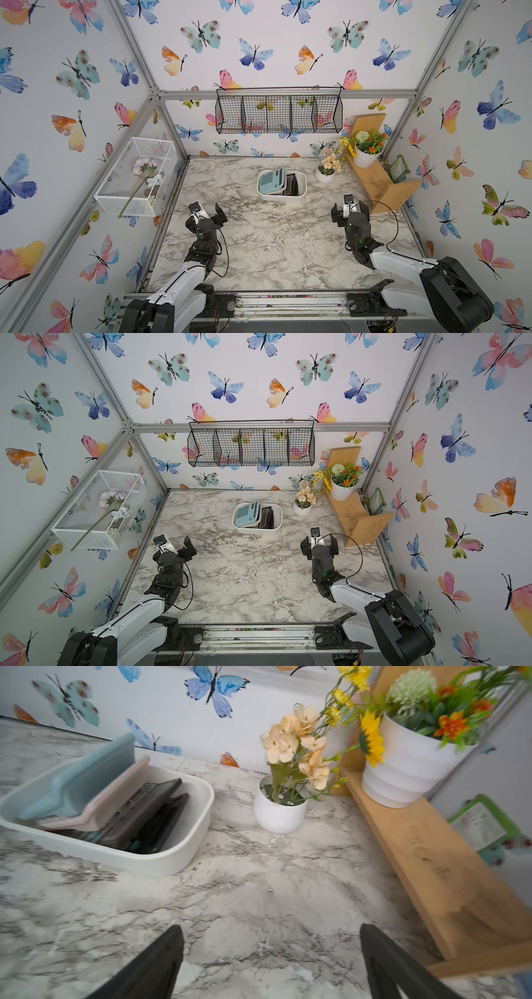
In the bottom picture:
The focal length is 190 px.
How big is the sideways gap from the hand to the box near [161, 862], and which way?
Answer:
Left by 13.1 cm
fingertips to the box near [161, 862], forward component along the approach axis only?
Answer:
12.5 cm
